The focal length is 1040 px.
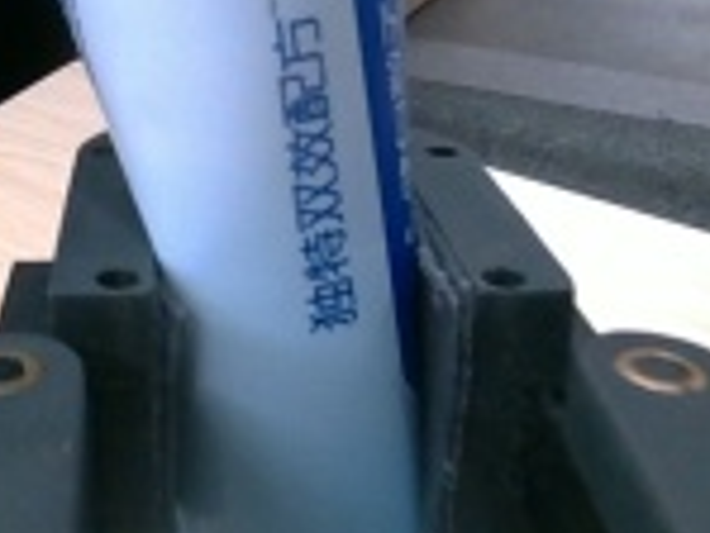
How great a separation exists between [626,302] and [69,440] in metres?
0.360

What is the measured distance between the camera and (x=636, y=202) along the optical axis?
1.573 metres

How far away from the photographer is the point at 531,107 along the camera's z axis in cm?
182.4

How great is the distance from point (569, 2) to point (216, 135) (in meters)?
1.999

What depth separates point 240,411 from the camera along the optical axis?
0.084m

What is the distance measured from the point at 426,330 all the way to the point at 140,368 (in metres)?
0.023

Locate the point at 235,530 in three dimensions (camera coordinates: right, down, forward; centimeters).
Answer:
(-1.0, 2.2, 8.7)

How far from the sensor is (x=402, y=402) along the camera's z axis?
87mm

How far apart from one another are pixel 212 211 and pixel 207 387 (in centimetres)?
1.5

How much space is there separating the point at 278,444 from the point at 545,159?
1.657m

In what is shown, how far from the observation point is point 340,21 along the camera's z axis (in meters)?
0.073

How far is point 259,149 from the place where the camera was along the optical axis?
75 millimetres

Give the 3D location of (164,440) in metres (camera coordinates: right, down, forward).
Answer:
(-0.015, 0.013, 0.081)

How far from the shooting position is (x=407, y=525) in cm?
9.0

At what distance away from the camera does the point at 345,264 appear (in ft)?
0.264

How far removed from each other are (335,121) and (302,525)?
33mm

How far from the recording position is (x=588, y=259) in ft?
1.403

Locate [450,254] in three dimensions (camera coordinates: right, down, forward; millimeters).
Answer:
(7, -1, 84)
